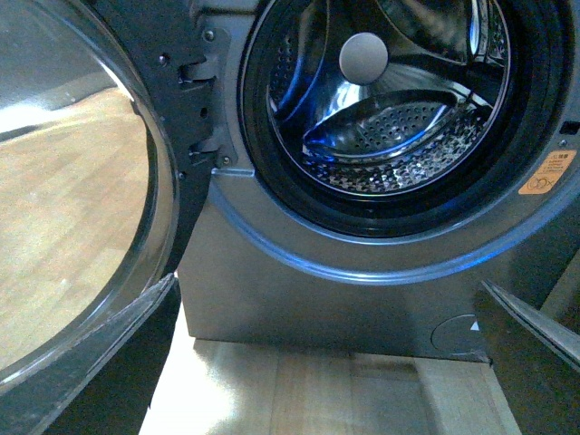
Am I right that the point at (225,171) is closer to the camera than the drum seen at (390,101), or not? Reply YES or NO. YES
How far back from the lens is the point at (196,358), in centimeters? Close to 67.2 centimeters.
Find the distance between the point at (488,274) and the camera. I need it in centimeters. About 54.2 centimeters.
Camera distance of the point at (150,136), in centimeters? Somewhere near 29.6 centimeters.
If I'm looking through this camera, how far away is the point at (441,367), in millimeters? It's roughly 683 millimeters from the lens.
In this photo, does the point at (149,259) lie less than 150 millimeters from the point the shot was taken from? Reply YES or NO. NO
